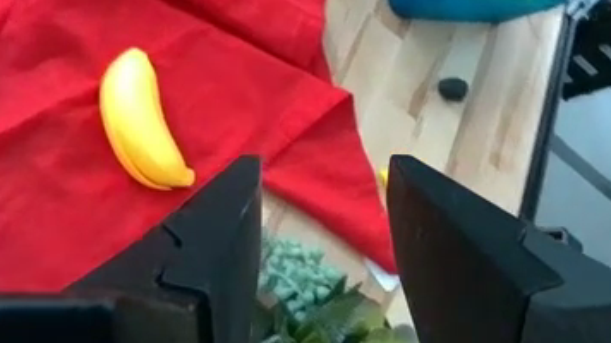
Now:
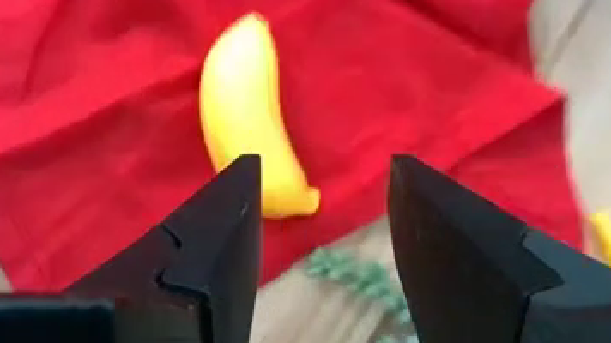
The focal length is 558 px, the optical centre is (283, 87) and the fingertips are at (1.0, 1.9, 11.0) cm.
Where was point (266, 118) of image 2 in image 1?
[154, 120]
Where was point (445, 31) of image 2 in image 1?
[268, 56]
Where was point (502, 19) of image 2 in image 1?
[304, 46]
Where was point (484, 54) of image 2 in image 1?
[296, 69]
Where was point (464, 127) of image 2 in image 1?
[288, 120]
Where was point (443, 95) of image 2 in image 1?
[272, 99]
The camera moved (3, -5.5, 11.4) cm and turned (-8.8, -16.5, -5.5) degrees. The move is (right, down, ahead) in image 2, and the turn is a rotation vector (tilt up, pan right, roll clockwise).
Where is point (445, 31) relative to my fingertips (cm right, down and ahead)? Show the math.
Same point in image 1: (268, 56)
Lens distortion: small
With the camera's turn undone = (268, 56) rotated by (8.8, 16.5, 5.5) degrees = (441, -28)
Parallax in y = -28 − 31 = -59 px
Pixels from centre = -28 − 87 = -115 px
Depth = (focal length × move down − pixels from centre × move ahead) ÷ parallax = (558 × (-5.5) − (-115) × 11.4) ÷ (-59) = (-3069 − (-1311)) ÷ (-59) = -1758 ÷ (-59) = 29.8 cm
Right of the camera = (x − centre x) × depth ÷ focal length = (445 − 283) × 29.8 ÷ 558 = 8.7 cm
Down from the camera = (y − centre y) × depth ÷ focal length = (31 − 87) × 29.8 ÷ 558 = -3.0 cm
Offset = (right, down, depth) − fingertips = (8.7, -3.0, 29.8) − (1.0, 1.9, 11.0) = (7.7, -4.9, 18.8) cm
Between the fingers? no
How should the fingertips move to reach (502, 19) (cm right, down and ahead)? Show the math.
Same point in image 1: (304, 46)
Lens distortion: small
With the camera's turn undone = (304, 46) rotated by (8.8, 16.5, 5.5) degrees = (483, -37)
Parallax in y = -37 − 19 = -56 px
Pixels from centre = -37 − 87 = -124 px
Depth = (focal length × move down − pixels from centre × move ahead) ÷ parallax = (558 × (-5.5) − (-124) × 11.4) ÷ (-56) = (-3069 − (-1413.6)) ÷ (-56) = -1655.4 ÷ (-56) = 29.6 cm
Right of the camera = (x − centre x) × depth ÷ focal length = (502 − 283) × 29.6 ÷ 558 = 11.6 cm
Down from the camera = (y − centre y) × depth ÷ focal length = (19 − 87) × 29.6 ÷ 558 = -3.6 cm
Offset = (right, down, depth) − fingertips = (11.6, -3.6, 29.6) − (1.0, 1.9, 11.0) = (10.6, -5.5, 18.6) cm
Between the fingers? no
